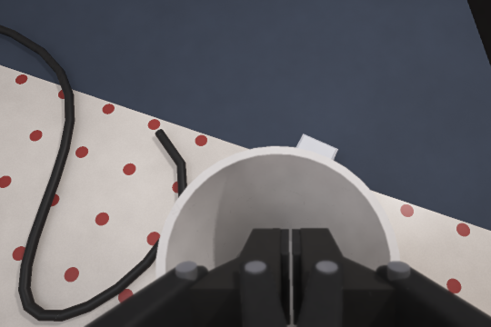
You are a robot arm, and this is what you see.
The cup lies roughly 0.061 meters from the fingertips.
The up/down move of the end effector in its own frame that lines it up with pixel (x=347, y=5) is 0.099 meters up.
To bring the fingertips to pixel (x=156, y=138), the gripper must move 0.084 meters left, 0.010 meters up and 0.132 meters forward.
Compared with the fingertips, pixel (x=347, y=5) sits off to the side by 0.043 meters right.
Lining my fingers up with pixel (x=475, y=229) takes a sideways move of 0.108 meters right.
